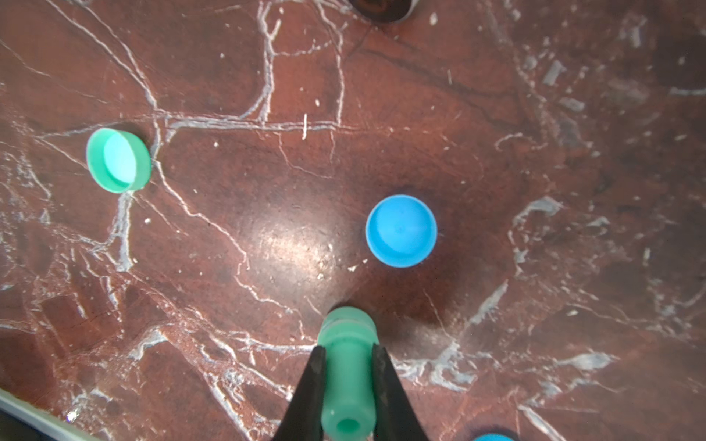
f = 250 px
If the rounded teal handle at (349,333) drifted to the right in the image, would it gain clearance from the green cap at (118,160)?

Yes.

Is it wrong to say that the rounded teal handle sits left of the green cap at (118,160) from the camera's point of view?

Yes.

